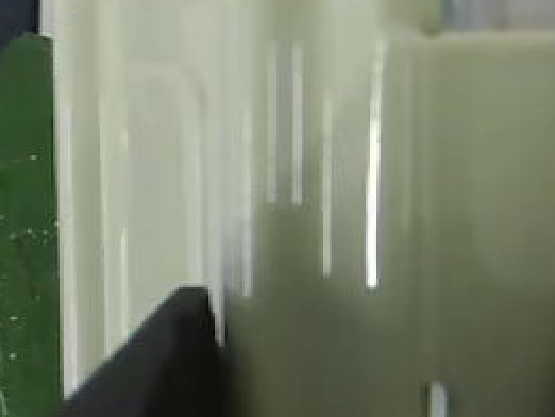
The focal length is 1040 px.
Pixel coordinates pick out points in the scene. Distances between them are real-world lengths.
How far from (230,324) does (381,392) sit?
0.02 metres

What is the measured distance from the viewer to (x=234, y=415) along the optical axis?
0.369ft

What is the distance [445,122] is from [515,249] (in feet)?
0.05

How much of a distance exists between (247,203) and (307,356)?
0.052 feet

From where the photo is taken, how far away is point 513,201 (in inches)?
3.63

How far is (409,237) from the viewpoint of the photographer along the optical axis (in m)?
0.09

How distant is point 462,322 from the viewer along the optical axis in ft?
0.30

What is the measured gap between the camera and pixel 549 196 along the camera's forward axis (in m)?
0.09

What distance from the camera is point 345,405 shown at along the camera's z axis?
98mm

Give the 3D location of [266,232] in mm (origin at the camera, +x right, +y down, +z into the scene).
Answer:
(-1, 2, 101)

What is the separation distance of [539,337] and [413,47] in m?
0.03

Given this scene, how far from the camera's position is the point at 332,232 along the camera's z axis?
0.09 meters

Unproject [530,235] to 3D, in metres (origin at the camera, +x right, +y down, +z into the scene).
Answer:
(0.023, 0.003, 0.094)

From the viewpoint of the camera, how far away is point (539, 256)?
0.10 m

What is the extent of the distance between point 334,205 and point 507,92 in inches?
0.72

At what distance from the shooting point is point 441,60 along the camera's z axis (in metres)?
0.09

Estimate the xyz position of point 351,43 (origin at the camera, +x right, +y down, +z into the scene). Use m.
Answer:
(0.006, -0.014, 0.091)
